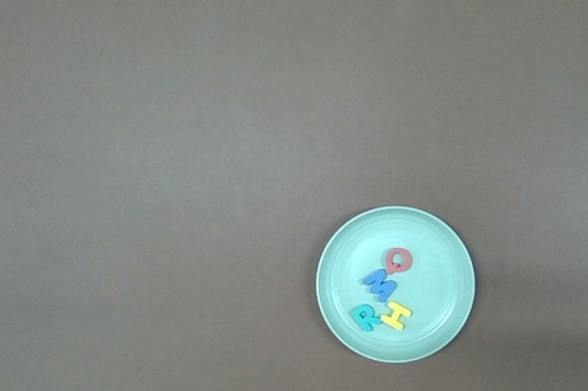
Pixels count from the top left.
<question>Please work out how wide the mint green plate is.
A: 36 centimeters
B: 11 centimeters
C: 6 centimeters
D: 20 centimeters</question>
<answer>D</answer>
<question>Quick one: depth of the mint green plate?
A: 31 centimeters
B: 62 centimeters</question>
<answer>B</answer>
